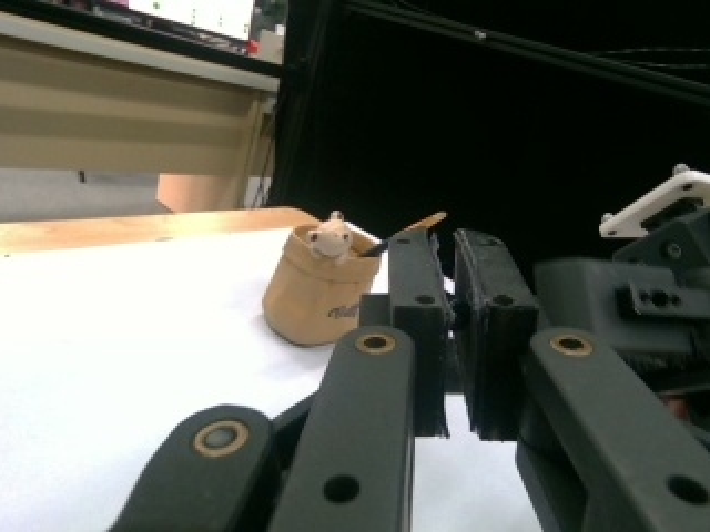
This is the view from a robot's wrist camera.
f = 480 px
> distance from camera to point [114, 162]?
About 64.3 inches.
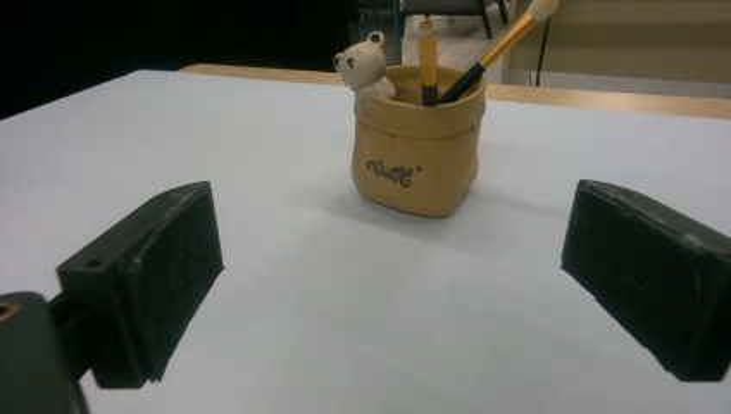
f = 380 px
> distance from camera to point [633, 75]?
About 50.7 inches.
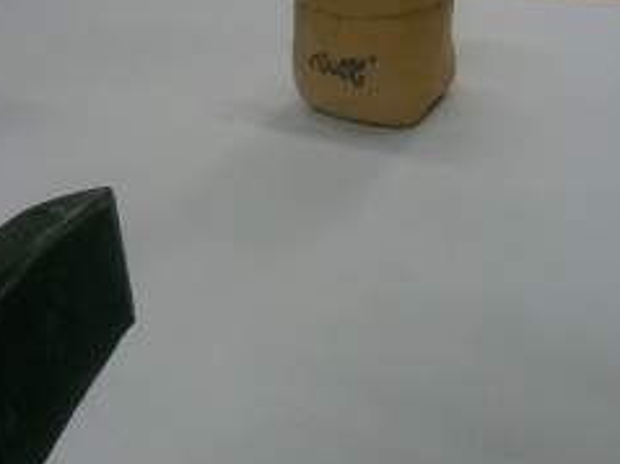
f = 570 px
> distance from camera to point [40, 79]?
About 15.8 inches.
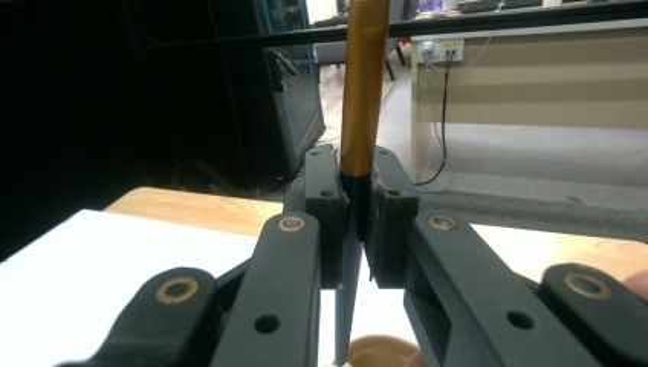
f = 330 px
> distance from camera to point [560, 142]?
About 71.8 inches.
